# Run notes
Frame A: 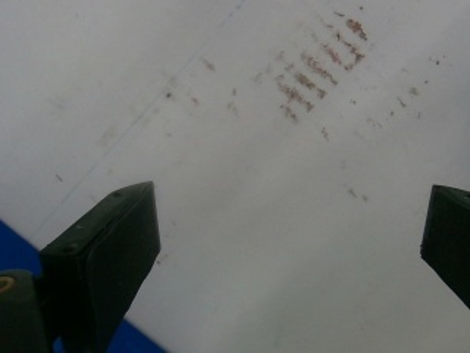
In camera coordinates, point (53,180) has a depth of 22.5 centimeters.
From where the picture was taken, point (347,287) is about 22.6 centimeters away.
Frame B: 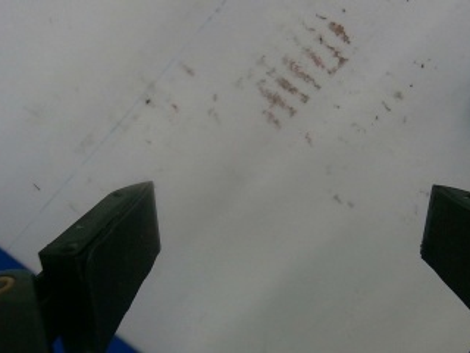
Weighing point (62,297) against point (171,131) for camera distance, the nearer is point (62,297).
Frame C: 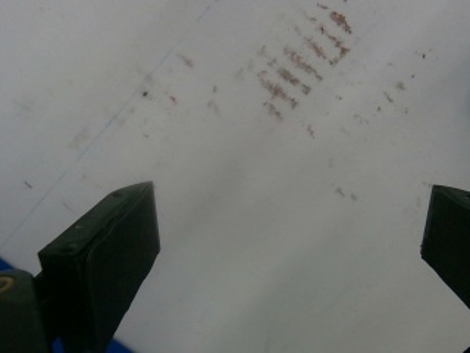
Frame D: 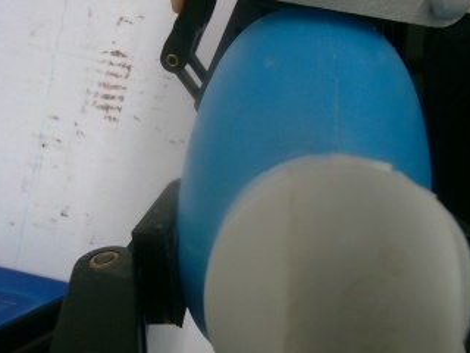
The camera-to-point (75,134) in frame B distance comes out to 21.1 centimeters.
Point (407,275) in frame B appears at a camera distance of 21.7 centimeters.
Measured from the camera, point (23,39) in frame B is 20.1 centimeters away.
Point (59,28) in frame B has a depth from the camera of 19.9 centimeters.
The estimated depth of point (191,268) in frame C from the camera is 21.7 centimeters.
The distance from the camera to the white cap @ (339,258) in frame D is 5.4 centimeters.
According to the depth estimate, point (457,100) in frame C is 19.4 centimeters from the camera.
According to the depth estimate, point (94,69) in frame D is 34.0 centimeters from the camera.
